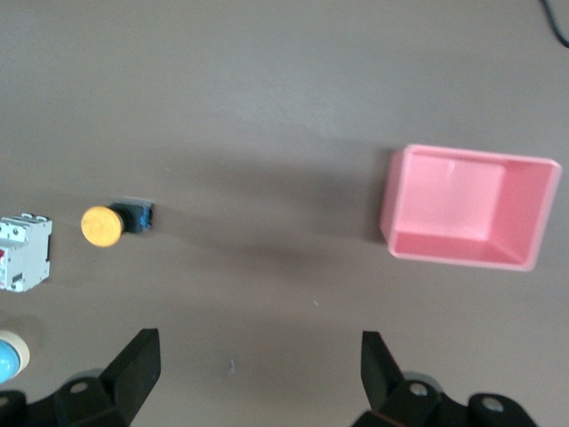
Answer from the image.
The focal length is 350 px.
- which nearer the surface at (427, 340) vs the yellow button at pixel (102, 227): yellow button at pixel (102, 227)
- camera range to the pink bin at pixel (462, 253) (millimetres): 364
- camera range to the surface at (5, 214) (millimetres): 406
